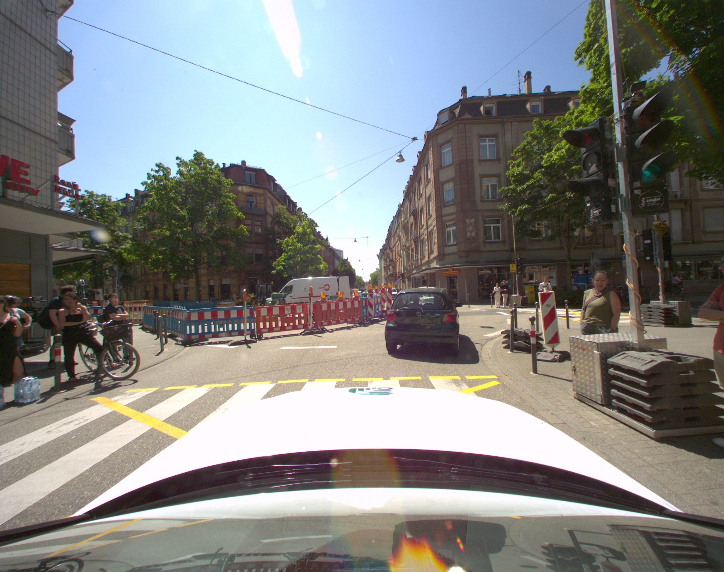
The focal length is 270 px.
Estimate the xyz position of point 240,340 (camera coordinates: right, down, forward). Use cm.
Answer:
(-388, 170, 832)

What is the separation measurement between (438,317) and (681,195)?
31533 mm

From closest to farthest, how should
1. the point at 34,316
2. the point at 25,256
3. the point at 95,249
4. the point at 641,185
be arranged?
1. the point at 641,185
2. the point at 34,316
3. the point at 25,256
4. the point at 95,249

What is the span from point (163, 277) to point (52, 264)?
39453 millimetres

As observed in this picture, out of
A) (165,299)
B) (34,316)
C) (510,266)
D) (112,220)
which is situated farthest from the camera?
(112,220)

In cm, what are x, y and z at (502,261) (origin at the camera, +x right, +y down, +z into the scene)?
(1149, -191, 2297)

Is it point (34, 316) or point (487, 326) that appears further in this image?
point (487, 326)

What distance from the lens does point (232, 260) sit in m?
29.0

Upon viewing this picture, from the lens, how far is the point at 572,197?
3300 mm

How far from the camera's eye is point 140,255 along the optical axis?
90.1 feet

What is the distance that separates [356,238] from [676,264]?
35.8 m

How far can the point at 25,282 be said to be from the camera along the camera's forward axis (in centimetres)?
774

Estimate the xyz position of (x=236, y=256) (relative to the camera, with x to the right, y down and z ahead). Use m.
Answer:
(-13.92, -2.95, 28.95)

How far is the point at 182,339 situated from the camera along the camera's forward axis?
9469 millimetres

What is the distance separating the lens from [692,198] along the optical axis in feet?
74.6

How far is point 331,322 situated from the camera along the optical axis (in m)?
10.6

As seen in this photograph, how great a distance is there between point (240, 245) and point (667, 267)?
44.3 m

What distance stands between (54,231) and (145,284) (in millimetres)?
44564

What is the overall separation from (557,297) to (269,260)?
29.6m

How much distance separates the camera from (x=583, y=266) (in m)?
22.7

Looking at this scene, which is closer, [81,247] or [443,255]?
[81,247]

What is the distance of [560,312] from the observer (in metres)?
13.0

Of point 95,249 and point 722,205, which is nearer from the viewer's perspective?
point 95,249
